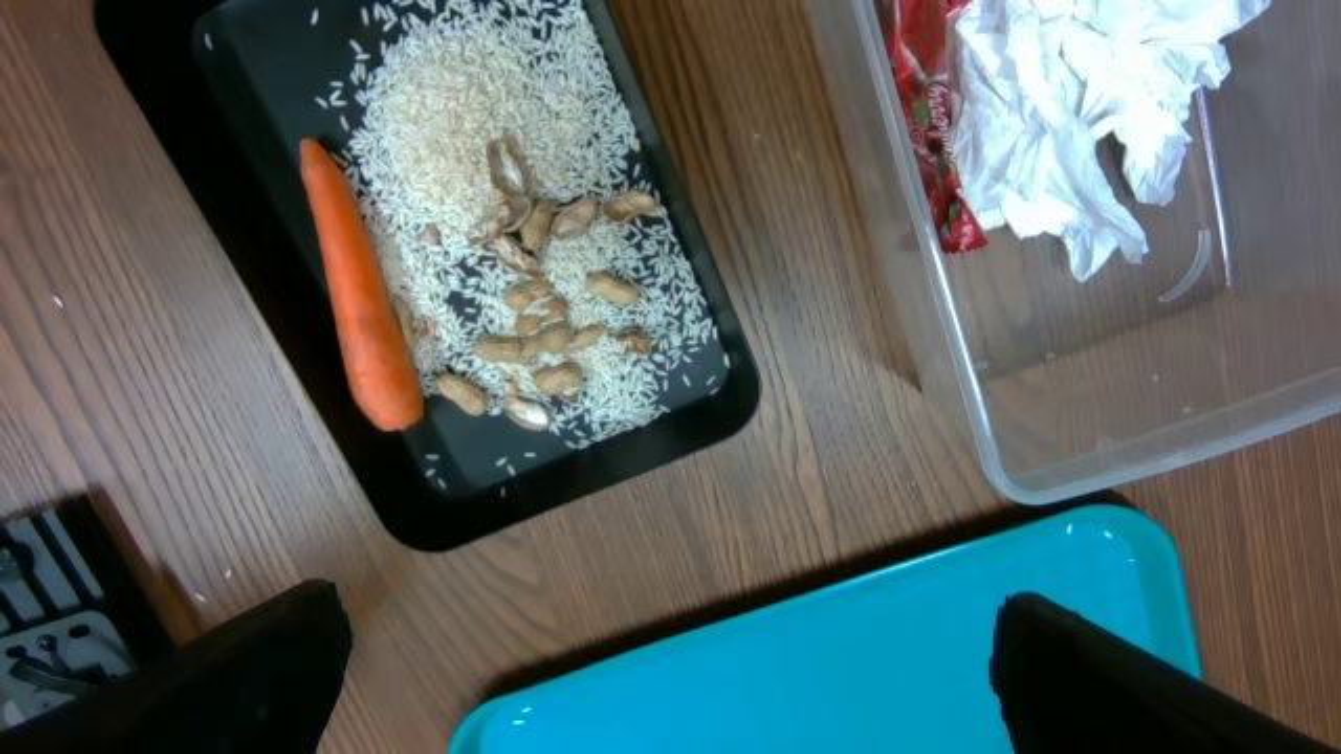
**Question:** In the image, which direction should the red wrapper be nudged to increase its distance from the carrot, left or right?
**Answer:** right

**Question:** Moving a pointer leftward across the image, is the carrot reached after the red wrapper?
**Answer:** yes

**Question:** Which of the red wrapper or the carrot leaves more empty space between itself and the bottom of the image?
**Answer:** the red wrapper

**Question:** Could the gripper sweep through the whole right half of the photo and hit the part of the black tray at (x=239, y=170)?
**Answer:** no

